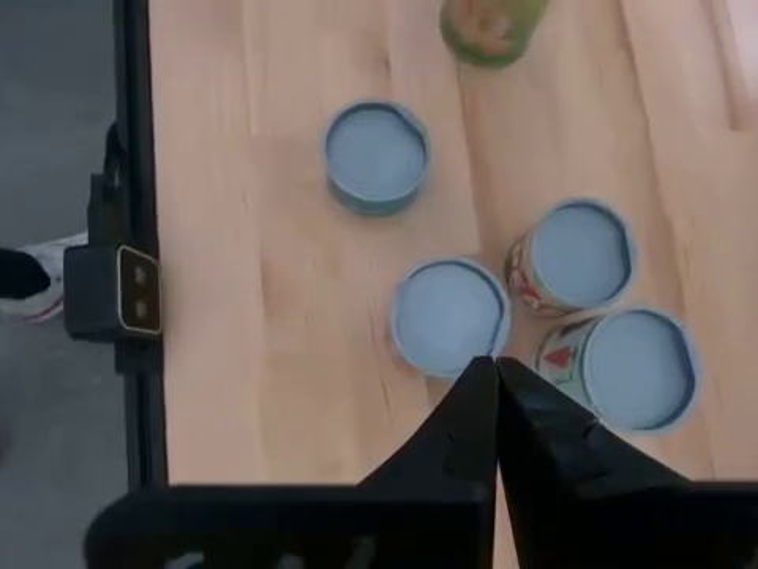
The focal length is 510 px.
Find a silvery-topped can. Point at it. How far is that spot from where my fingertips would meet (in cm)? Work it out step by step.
Where the fingertips would meet: pixel (502, 376), depth ~ 10.9 cm
Silvery-topped can: pixel (569, 267), depth ~ 29.0 cm
Ahead = object depth - fingertip depth = 29.0 - 10.9 = 18.1 cm
Right of the fingertips ~ 5.5 cm
Down from the fingertips ~ -3.0 cm
Distance = sqrt(ahead**2 + right**2 + down**2) = sqrt(18.1**2 + 5.5**2 + (-3.0)**2) = 19.2 cm
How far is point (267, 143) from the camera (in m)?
0.32
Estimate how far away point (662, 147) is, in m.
0.38
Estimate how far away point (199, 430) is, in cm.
28.8
